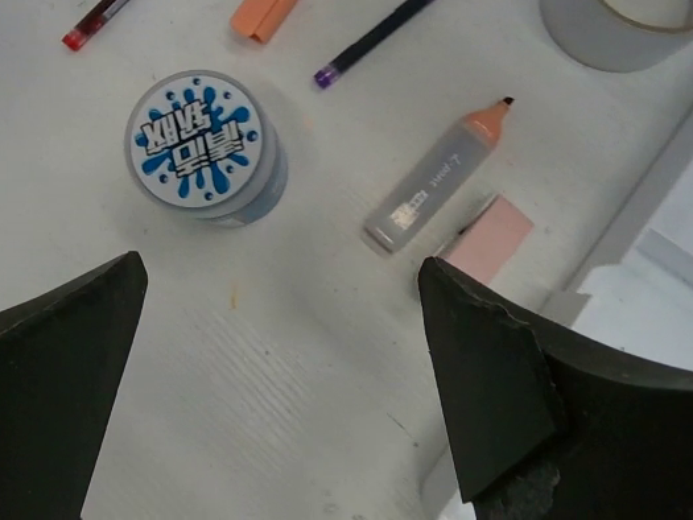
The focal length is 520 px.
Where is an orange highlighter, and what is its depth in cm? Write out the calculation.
Pixel: (470, 140)
Edges: (378, 240), (509, 98)
Size in pixels = √((509 - 378)² + (240 - 98)²) = 193 px
Actual size ≈ 10.3 cm
Distance from the camera = focal length · actual size / size in pixels = 520 · 10.3 / 193 = 27.8 cm
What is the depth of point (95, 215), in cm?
29.6
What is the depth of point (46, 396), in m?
0.094
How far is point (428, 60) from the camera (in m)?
0.288
